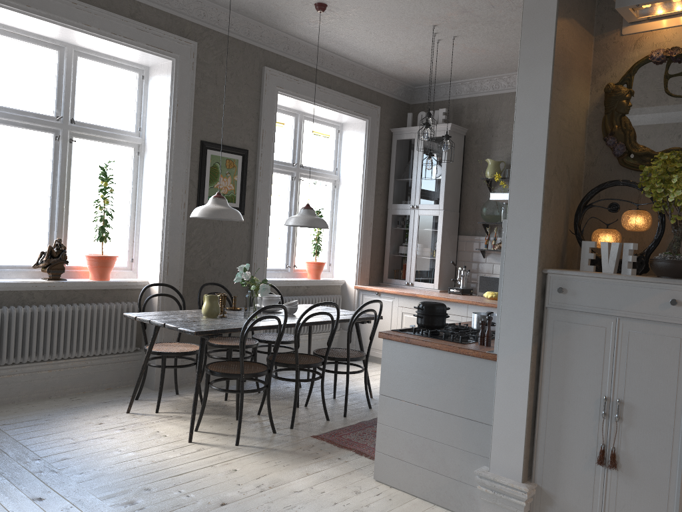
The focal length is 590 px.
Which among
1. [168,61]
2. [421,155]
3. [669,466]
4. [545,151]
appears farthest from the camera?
[421,155]

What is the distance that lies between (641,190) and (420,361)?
1390mm

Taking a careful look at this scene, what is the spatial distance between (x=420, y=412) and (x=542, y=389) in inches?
28.6

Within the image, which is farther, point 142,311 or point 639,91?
point 142,311

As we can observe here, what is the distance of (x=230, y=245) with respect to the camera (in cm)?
551

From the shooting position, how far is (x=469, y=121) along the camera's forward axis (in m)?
6.93

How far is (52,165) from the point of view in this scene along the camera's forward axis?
464 centimetres

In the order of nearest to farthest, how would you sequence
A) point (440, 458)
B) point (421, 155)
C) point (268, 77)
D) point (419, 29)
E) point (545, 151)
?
point (545, 151), point (440, 458), point (419, 29), point (268, 77), point (421, 155)

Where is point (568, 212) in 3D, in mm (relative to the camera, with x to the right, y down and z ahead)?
(1008, -218, 2946)

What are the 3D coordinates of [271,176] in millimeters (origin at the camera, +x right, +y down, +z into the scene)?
(-934, -782, 5795)

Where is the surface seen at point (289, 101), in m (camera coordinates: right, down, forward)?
(-0.80, -1.60, 6.10)

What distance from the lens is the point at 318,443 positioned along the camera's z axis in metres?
3.93

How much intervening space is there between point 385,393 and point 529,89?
5.87ft

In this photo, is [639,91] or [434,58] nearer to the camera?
[639,91]

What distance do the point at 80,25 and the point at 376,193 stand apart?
3661 millimetres

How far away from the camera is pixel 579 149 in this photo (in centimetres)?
300

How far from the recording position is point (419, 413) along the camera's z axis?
3.19 m

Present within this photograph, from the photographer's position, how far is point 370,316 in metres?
5.08

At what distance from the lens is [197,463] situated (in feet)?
11.4

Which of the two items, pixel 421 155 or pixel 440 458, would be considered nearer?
pixel 440 458

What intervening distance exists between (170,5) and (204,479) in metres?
3.75

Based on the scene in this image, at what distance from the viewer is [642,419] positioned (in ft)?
8.07

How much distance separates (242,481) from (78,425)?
4.75 feet
